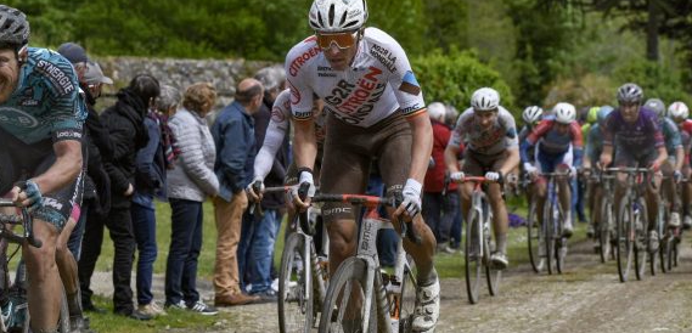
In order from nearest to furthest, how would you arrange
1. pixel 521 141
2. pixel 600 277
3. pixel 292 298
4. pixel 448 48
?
1. pixel 292 298
2. pixel 600 277
3. pixel 521 141
4. pixel 448 48

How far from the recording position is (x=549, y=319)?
13.6 meters

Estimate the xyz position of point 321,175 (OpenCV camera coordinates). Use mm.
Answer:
(-148, 55, 9046)

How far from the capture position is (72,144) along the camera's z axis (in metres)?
7.37

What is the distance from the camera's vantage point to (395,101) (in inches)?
356

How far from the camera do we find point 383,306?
803cm

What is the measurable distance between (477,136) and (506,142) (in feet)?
1.03

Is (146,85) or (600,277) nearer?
(146,85)

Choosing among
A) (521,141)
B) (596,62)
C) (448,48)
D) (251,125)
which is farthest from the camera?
(596,62)

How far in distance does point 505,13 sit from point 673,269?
4378cm

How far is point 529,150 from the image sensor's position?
2107 centimetres

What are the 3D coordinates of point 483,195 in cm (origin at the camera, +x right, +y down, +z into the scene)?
(144, 30, 1564)

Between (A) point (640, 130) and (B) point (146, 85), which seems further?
(A) point (640, 130)

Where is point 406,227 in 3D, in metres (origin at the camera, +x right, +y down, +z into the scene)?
(0.33, 0.33, 8.03)

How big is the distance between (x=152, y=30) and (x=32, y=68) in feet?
149

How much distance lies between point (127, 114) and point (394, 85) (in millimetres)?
4268

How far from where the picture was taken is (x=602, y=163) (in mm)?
18375

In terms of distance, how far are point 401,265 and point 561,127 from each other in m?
11.1

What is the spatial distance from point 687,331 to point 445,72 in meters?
21.4

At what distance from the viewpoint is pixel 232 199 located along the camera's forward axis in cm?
1412

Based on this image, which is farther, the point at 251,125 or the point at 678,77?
the point at 678,77

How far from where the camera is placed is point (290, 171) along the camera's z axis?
11.8 metres

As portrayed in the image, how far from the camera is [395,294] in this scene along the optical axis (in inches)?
330
